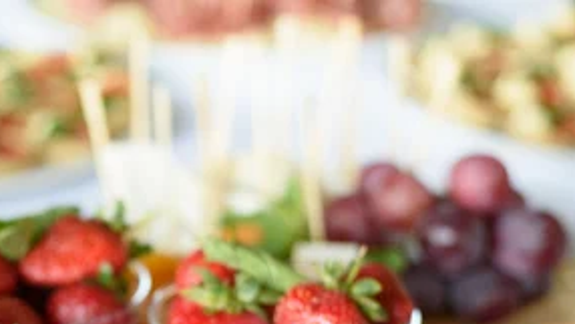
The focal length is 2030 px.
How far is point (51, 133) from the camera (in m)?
1.05
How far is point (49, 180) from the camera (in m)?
1.00
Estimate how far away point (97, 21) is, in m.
1.25
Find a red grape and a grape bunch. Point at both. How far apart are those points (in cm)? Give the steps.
Red grape: at (483, 296), depth ~ 83.2 cm
Grape bunch: at (455, 236), depth ~ 84.0 cm
Offset across the image ~ 2.7 cm
Depth offset = 84.0 - 83.2 = 0.8 cm
Distance = sqrt(offset across the image**2 + depth offset**2) = sqrt(2.7**2 + 0.8**2) = 2.8 cm
